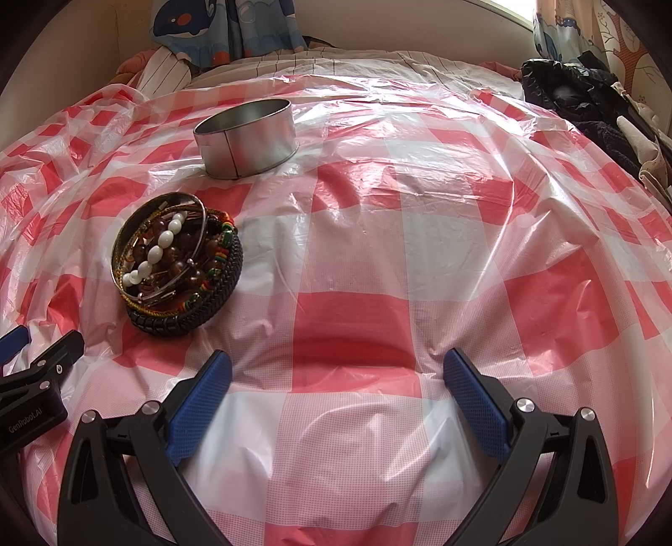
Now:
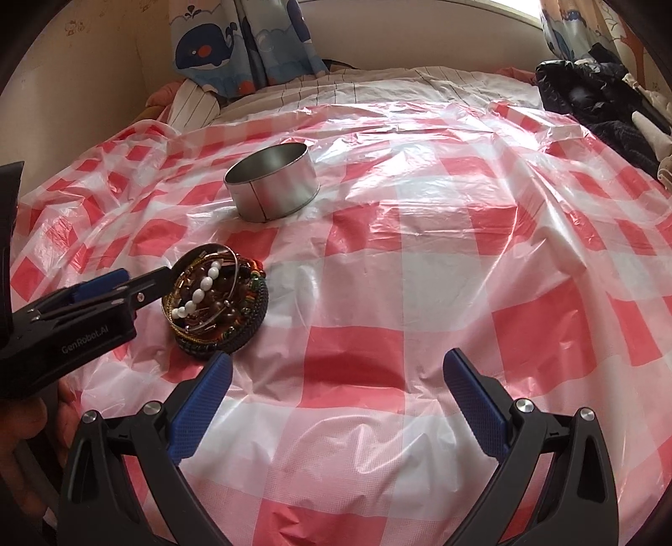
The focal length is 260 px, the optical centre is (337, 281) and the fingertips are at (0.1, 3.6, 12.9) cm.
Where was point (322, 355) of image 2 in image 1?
[315, 329]
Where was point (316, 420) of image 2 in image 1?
[319, 412]
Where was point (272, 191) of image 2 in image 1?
[247, 144]
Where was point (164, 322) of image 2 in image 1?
[114, 292]
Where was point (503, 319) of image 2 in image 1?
[516, 289]
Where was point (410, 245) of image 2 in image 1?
[410, 205]
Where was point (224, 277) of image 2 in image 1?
[187, 233]
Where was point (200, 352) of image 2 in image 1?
[157, 328]
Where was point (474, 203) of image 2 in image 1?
[472, 171]
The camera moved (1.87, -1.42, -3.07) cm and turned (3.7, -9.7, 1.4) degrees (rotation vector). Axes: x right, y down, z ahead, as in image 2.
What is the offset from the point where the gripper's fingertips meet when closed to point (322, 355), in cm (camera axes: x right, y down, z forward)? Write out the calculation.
In image 1: (315, 329)
Lens distortion: small
With the camera's turn undone = (315, 329) rotated by (-3.7, 9.7, -1.4) degrees = (361, 347)
Disparity in x = 361 - 322 = 39 px
Pixels from centre = 361 - 337 = 24 px
Depth = (focal length * move right - pixels from centre * move ahead) / disparity = (260 * 1.87 - 24 * (-3.07)) / 39 = (486.2 - (-73.68)) / 39 = 559.88 / 39 = 14.4 cm
Right of the camera = (x - centre x) * depth / focal length = (322 - 337) * 14.4 / 260 = -0.8 cm
Down from the camera = (y - centre y) * depth / focal length = (355 - 281) * 14.4 / 260 = 4.1 cm
From the fingertips = (right, down, depth) - fingertips = (-0.8, 4.1, 14.4) - (0.1, 3.6, 12.9) = (-0.9, 0.5, 1.5) cm
Would the fingertips close on that exact spot? maybe
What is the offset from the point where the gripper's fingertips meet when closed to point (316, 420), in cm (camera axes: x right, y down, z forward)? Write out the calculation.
In image 1: (319, 412)
Lens distortion: noticeable, but triangulation still works here
With the camera's turn undone = (319, 412) rotated by (-3.7, 9.7, -1.4) degrees = (367, 434)
Disparity in x = 367 - 316 = 51 px
Pixels from centre = 367 - 337 = 30 px
Depth = (focal length * move right - pixels from centre * move ahead) / disparity = (260 * 1.87 - 30 * (-3.07)) / 51 = (486.2 - (-92.1)) / 51 = 578.3 / 51 = 11.3 cm
Right of the camera ~ -1.0 cm
Down from the camera ~ 6.7 cm
From the fingertips = (right, down, depth) - fingertips = (-1.0, 6.7, 11.3) - (0.1, 3.6, 12.9) = (-1.1, 3.1, -1.6) cm
Would the fingertips close on that exact spot? no
